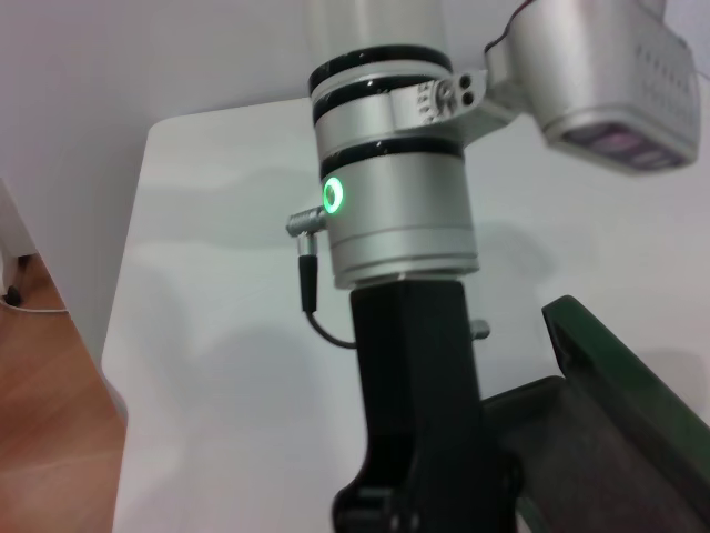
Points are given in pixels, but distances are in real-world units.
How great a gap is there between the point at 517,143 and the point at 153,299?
14.17 inches

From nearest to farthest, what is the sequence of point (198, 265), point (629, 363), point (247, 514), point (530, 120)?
point (629, 363) < point (247, 514) < point (198, 265) < point (530, 120)

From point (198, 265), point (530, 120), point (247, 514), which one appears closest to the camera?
point (247, 514)

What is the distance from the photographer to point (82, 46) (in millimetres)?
666

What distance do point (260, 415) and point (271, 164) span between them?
0.988 feet

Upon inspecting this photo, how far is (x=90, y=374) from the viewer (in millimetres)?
1374

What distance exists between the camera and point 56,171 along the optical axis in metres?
0.736

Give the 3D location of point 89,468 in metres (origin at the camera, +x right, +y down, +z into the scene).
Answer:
(-0.482, 0.351, 1.198)

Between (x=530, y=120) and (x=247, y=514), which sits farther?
(x=530, y=120)

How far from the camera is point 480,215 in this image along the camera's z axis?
0.556m

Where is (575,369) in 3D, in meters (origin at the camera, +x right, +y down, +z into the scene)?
(0.112, 0.053, 0.356)

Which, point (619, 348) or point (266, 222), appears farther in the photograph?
point (266, 222)

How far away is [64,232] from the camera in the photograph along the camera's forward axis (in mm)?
782

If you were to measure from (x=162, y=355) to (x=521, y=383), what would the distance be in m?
0.236

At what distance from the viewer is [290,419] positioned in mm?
407

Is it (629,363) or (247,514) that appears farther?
(247,514)

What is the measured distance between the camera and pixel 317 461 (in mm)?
383

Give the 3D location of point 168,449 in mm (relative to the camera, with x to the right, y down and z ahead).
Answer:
(-114, 105, 395)

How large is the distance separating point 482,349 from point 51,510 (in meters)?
0.984

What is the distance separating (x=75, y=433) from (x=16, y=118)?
749 millimetres

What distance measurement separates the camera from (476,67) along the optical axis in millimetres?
777

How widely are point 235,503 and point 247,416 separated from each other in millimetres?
58

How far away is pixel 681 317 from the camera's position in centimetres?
44.7
